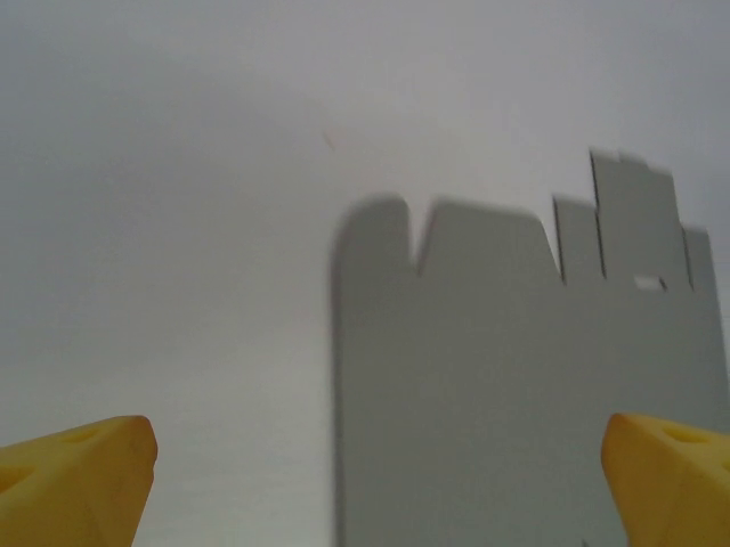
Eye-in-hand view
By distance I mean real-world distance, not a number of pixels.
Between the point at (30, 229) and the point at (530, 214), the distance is 0.232 m.
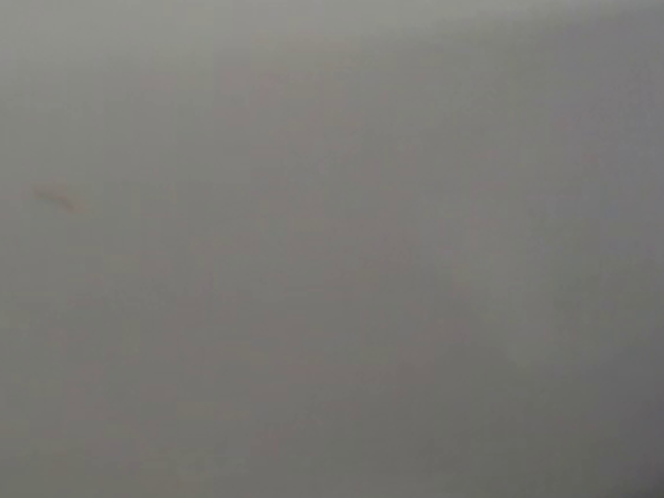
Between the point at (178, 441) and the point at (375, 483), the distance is 0.037 m.
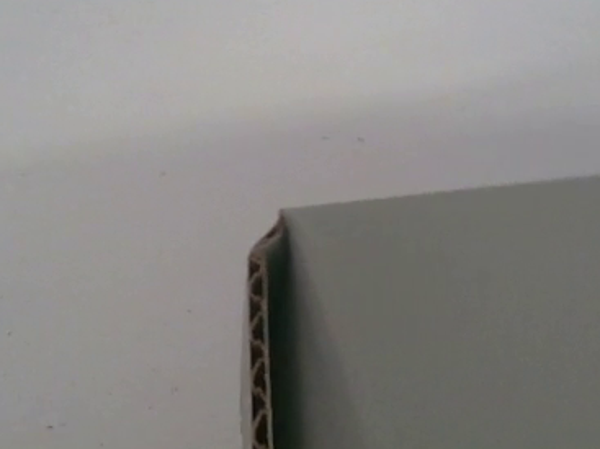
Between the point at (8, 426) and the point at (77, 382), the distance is 0.017 m.
